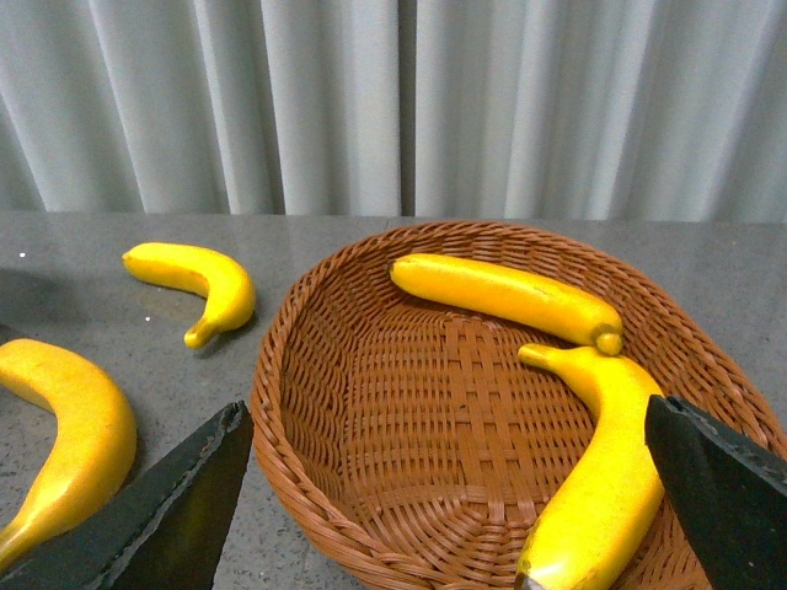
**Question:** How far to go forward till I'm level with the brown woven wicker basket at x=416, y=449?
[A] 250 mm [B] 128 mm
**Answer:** [B] 128 mm

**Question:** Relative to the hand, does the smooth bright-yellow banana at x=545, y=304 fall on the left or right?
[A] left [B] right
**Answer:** [B] right

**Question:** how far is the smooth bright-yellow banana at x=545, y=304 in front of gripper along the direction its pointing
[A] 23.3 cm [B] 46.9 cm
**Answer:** [A] 23.3 cm

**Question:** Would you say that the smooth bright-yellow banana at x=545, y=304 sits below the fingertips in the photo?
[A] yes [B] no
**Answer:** [B] no

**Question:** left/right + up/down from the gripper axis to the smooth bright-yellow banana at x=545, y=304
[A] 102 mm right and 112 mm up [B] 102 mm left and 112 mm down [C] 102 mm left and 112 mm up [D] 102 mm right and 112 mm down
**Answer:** [D] 102 mm right and 112 mm down

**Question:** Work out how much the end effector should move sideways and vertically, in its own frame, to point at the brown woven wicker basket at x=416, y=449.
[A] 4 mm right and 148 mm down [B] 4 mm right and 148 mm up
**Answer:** [A] 4 mm right and 148 mm down

